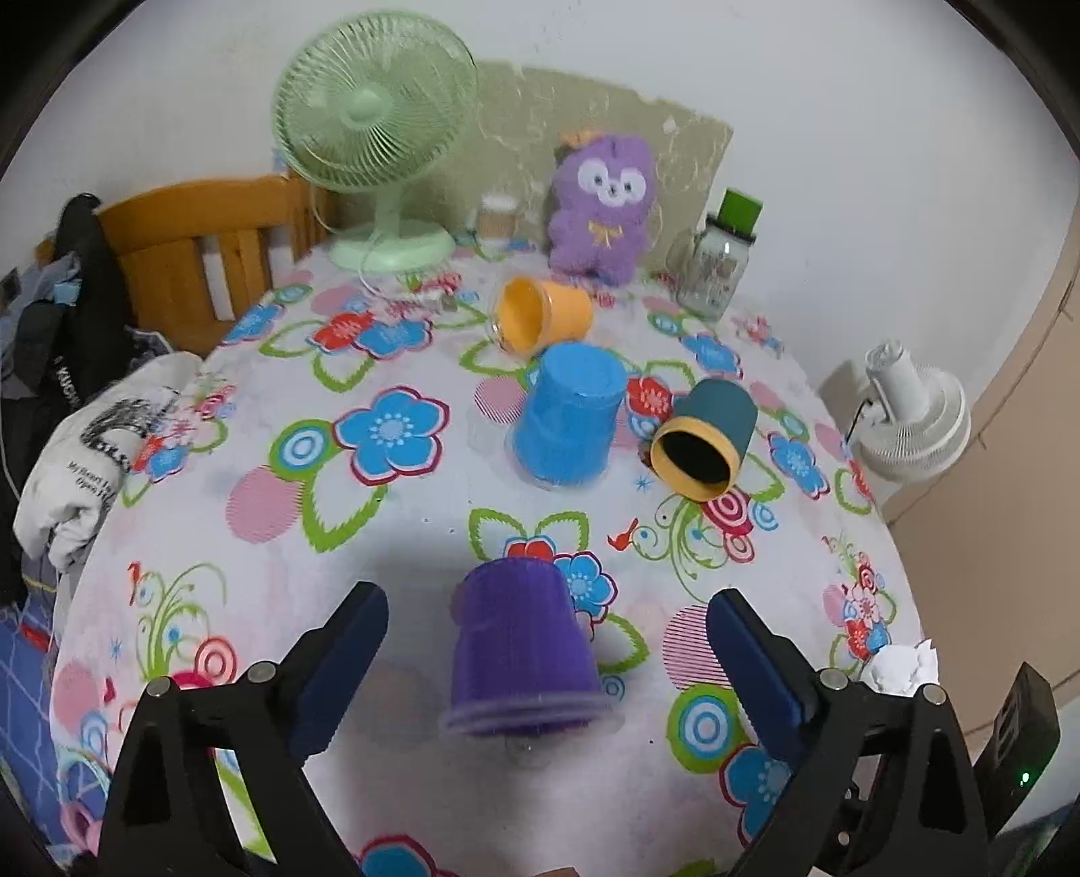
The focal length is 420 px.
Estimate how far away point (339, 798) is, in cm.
13.3
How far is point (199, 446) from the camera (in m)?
0.235
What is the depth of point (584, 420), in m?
0.239
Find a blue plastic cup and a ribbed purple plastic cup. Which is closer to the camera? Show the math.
Blue plastic cup: at (570, 415), depth ≈ 23.7 cm
Ribbed purple plastic cup: at (522, 648), depth ≈ 14.7 cm
Depths: 14.7 < 23.7
Closer to the camera: ribbed purple plastic cup
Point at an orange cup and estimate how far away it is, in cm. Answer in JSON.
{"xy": [540, 314], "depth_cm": 35.4}
